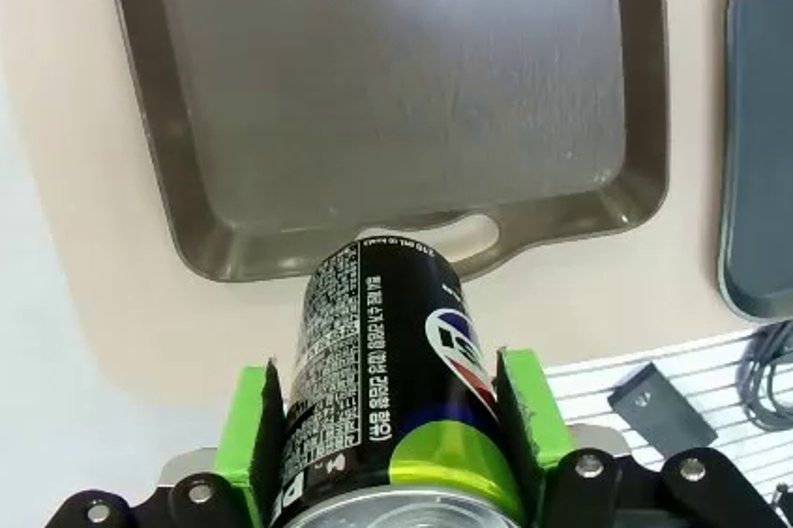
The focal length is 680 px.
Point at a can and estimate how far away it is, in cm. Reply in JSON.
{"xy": [398, 510], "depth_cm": 9.8}
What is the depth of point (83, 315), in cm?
43.5
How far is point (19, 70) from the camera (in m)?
0.366
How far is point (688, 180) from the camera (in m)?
0.390
